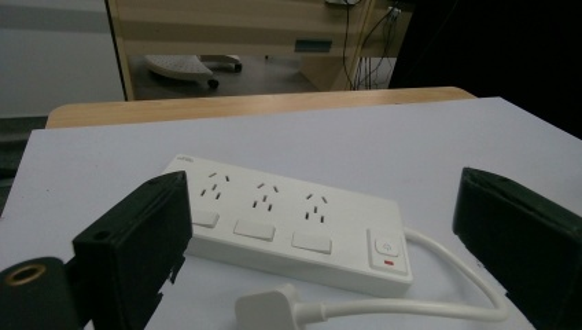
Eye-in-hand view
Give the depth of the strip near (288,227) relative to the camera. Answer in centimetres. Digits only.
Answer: 23.2
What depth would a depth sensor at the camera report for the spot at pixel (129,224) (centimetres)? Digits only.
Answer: 6.4
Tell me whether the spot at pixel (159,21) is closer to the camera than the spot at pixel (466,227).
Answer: no
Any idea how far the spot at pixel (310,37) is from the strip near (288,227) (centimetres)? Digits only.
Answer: 145.2
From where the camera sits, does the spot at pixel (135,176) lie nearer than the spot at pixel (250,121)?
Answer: yes
